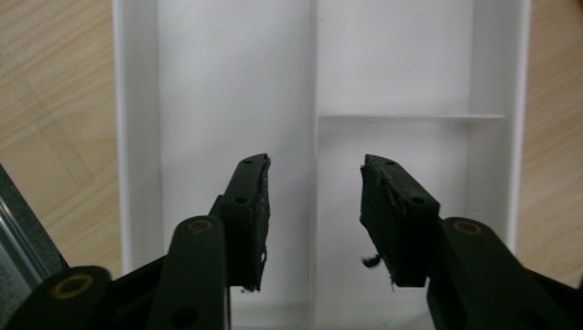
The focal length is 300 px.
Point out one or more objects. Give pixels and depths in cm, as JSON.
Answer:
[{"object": "ridge", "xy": [314, 83], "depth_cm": 13.4}]

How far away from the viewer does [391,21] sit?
13.9cm

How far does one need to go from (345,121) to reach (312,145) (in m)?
0.021

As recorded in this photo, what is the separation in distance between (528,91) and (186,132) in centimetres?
16.5

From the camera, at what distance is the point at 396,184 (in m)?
0.082

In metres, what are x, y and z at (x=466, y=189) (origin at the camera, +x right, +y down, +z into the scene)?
(0.085, 0.012, 0.144)

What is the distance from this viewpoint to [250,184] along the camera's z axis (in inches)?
3.35

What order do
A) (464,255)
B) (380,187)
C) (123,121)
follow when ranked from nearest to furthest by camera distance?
(464,255), (380,187), (123,121)

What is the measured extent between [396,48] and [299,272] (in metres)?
0.118

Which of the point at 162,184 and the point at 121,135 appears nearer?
the point at 121,135

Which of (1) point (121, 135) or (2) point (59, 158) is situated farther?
(2) point (59, 158)

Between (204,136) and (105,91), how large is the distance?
0.175 feet

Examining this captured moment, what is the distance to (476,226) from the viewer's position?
0.071 m

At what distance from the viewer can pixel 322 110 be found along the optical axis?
14.3 centimetres

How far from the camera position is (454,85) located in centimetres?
14.0

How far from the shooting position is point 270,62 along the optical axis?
5.57 inches

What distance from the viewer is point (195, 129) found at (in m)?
0.145

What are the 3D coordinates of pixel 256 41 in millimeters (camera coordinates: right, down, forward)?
(-17, -58, 141)
